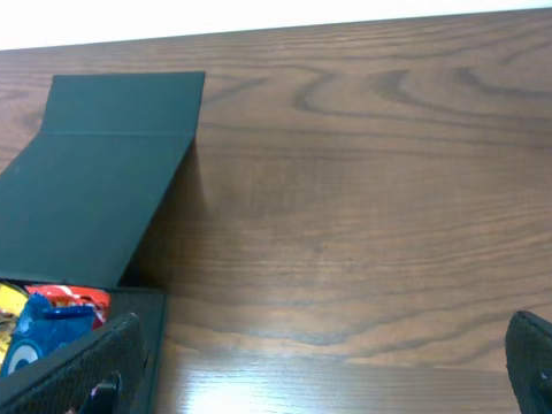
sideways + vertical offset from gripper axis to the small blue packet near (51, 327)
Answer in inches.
7.8 inches left, 4.9 inches down
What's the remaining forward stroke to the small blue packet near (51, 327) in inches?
5.4 inches
